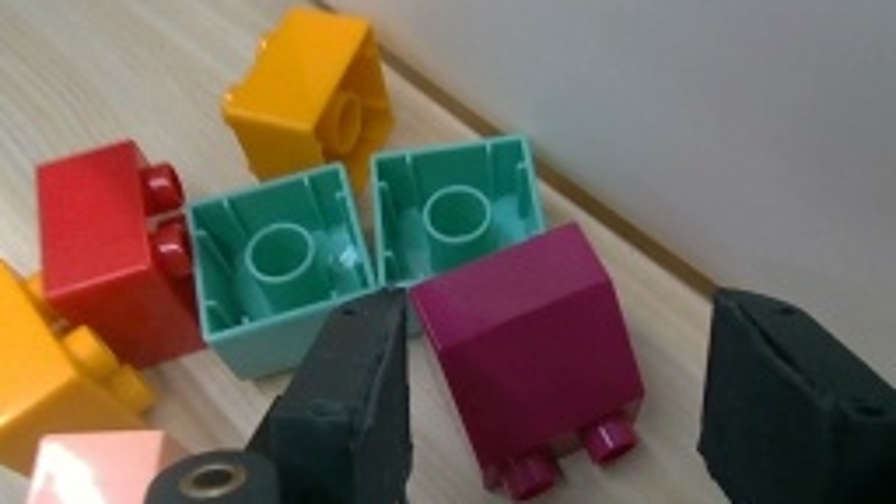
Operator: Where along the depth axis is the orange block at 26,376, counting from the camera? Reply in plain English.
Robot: In this image, the depth of the orange block at 26,376 is roughly 12.1 centimetres.
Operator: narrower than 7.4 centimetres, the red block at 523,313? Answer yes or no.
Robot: Yes.
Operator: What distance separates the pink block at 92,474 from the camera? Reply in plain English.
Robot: From the lens, the pink block at 92,474 is about 11.2 centimetres away.
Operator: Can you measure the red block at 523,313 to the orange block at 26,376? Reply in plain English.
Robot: The Euclidean distance from the red block at 523,313 to the orange block at 26,376 measures 8.0 centimetres.
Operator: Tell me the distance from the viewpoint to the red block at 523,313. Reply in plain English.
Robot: The z-distance from the camera to the red block at 523,313 is 12.2 centimetres.
